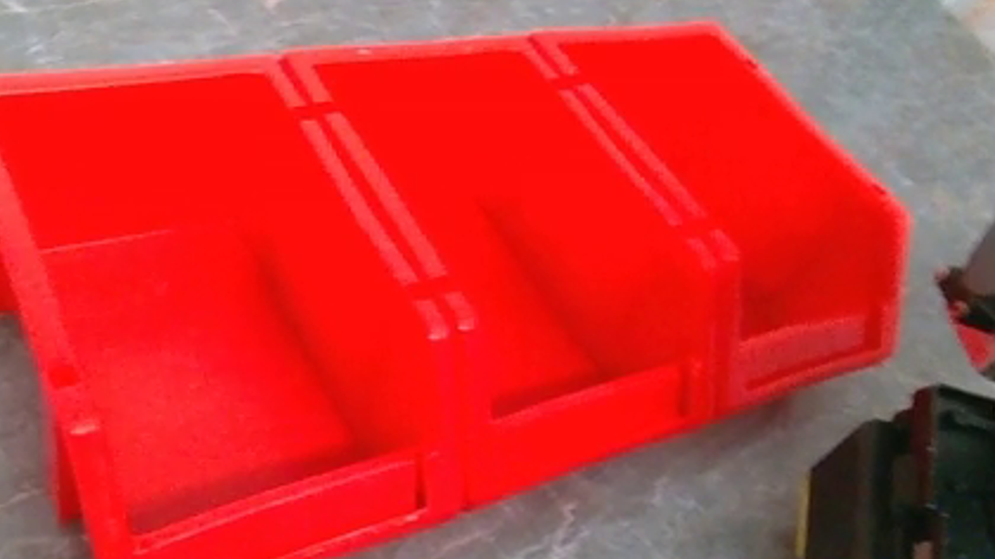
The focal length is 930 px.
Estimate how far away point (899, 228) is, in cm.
39.0
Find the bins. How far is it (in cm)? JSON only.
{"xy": [214, 553], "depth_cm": 27.2}
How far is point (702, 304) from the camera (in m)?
0.344
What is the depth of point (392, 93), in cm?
38.5
